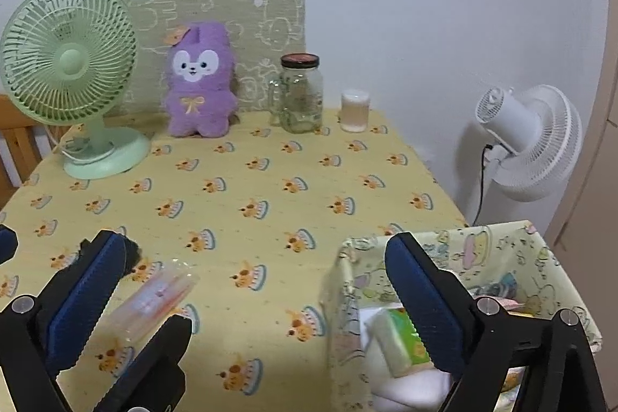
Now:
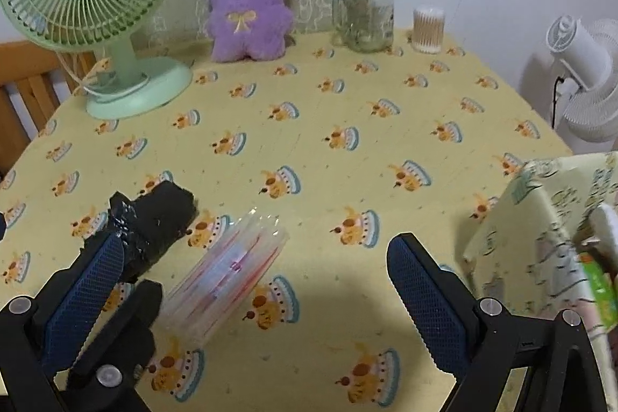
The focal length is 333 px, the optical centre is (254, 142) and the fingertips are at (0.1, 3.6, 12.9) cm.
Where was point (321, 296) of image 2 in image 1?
[216, 319]
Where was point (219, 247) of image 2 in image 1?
[150, 282]
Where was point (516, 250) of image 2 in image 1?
[334, 298]
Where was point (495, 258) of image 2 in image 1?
[330, 303]
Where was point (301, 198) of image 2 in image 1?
[214, 253]
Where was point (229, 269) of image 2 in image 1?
[154, 295]
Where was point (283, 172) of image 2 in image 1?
[204, 233]
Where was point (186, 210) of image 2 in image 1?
[132, 256]
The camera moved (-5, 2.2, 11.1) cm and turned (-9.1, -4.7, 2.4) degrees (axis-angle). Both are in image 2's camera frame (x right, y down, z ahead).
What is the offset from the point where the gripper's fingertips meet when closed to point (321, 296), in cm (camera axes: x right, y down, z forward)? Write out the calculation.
In image 1: (216, 319)
Lens distortion: too large to triangulate
Depth by eye ≈ 19.6 cm
Right of the camera ≈ 4.4 cm
Down from the camera ≈ 9.9 cm
From the fingertips = (right, down, depth) - fingertips = (4.4, 9.9, 19.6) - (0.1, 3.6, 12.9) = (4.3, 6.3, 6.7) cm
Between the fingers? no
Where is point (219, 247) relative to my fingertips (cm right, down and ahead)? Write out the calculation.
In image 1: (150, 282)
Lens distortion: too large to triangulate
Depth by eye ≈ 22.4 cm
Right of the camera ≈ -2.4 cm
Down from the camera ≈ 7.3 cm
From the fingertips = (right, down, depth) - fingertips = (-2.4, 7.3, 22.4) - (0.1, 3.6, 12.9) = (-2.5, 3.7, 9.5) cm
Between the fingers? no
